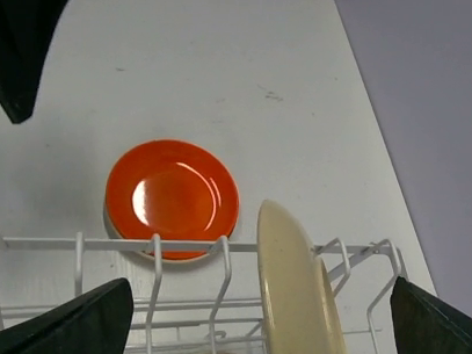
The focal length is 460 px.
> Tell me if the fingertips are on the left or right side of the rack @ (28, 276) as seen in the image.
right
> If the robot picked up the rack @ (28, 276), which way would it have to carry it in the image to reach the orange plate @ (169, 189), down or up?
up
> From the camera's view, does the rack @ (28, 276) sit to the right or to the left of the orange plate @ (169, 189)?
left
